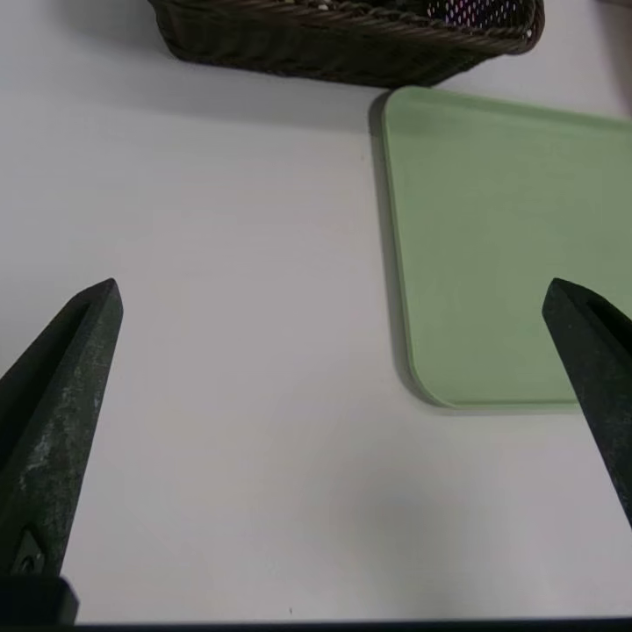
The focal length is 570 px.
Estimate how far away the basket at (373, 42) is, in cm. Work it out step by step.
Actual size ≈ 26.1 cm
Edge pixels: (167, 43), (535, 43)
Size in pixels = 535 - 167 = 368 px
Distance = focal length · actual size / size in pixels = 570 · 26.1 / 368 = 40.4 cm
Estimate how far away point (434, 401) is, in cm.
38.8
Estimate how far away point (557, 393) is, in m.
0.421
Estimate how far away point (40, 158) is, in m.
0.381
